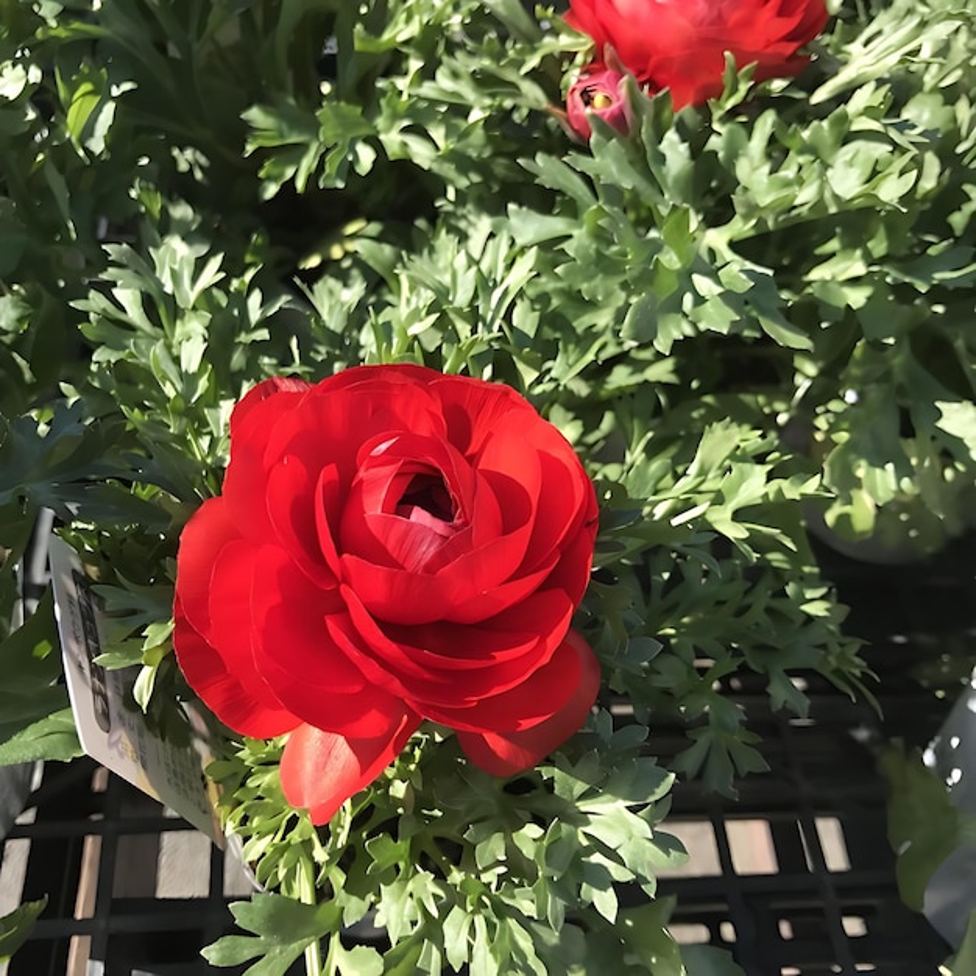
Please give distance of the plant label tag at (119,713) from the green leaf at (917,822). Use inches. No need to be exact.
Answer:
8
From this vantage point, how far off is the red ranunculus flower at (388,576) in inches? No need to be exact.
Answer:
11
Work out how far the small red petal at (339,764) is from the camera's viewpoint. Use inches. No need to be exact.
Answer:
11
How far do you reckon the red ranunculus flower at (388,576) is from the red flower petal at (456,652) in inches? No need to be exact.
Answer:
1
